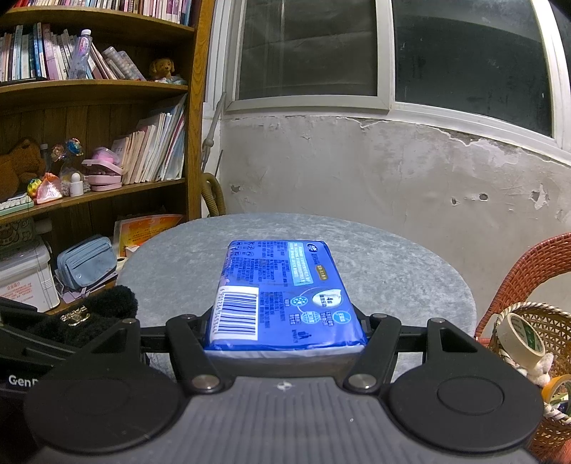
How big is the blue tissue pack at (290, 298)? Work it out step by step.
Physical size ≈ 5.8 cm
Opposite edges: (215, 299), (348, 298)
Apparent size = sqrt((348 - 215)^2 + (299 - 298)^2) = 133 px
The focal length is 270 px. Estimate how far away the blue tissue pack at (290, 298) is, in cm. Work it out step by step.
Depth = focal length * physical size / apparent size = 270 * 5.8 / 133 = 11.8 cm
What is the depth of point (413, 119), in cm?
81.9
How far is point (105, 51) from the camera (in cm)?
51.4
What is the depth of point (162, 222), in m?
0.952
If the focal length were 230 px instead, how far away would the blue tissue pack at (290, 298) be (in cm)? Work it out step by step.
Depth = focal length * physical size / apparent size = 230 * 5.8 / 133 = 10.0 cm
